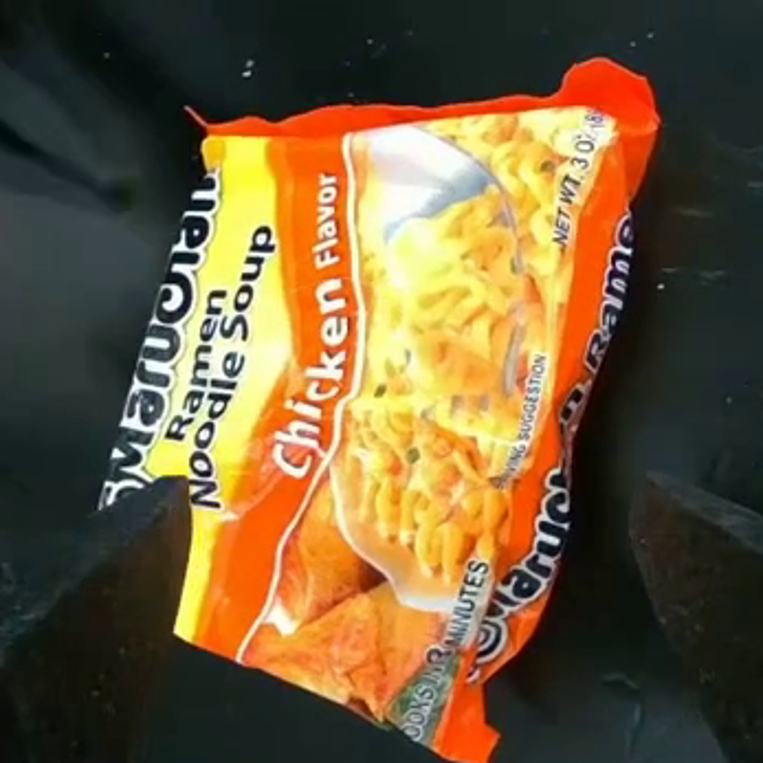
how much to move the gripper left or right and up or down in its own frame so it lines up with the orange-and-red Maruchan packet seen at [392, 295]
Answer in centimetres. 0.5 to the left and 2.4 up
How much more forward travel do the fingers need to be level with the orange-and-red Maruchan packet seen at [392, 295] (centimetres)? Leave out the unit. 4.1
